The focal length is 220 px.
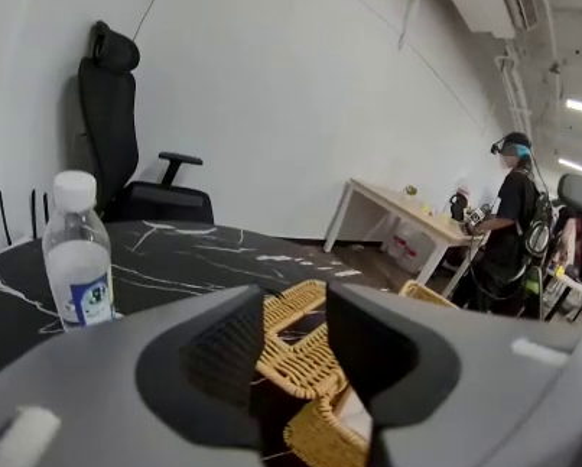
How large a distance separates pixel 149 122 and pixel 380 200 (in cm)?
160.2

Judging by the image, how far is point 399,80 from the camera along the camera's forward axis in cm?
144.4

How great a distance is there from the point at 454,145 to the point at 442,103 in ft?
2.33

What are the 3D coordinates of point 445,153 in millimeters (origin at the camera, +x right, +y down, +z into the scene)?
(1980, -917, 2259)

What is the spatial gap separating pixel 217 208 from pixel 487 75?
4.00 m

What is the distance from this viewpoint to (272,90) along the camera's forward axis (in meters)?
1.14

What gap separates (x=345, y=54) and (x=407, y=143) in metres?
1.14

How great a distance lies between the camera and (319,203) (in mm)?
1786

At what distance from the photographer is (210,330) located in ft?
0.26

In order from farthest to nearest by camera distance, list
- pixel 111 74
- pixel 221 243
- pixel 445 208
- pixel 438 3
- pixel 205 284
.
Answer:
pixel 445 208, pixel 438 3, pixel 111 74, pixel 221 243, pixel 205 284

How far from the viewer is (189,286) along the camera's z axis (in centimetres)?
31.0

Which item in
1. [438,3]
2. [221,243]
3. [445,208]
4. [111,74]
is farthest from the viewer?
[445,208]

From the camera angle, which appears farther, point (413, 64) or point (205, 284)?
point (413, 64)

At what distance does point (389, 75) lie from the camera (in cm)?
138.9

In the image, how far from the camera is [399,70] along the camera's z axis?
1.39 m

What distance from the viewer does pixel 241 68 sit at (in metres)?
1.00

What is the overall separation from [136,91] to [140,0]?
485 millimetres

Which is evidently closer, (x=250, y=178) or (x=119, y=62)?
(x=119, y=62)

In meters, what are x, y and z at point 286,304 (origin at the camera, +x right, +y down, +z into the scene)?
(-0.006, 0.091, 0.283)

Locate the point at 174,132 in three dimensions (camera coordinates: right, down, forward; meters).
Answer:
(-0.683, -0.550, 1.063)

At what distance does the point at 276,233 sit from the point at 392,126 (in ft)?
4.62

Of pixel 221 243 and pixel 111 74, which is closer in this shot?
pixel 221 243

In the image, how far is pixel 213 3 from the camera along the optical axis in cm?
72.2
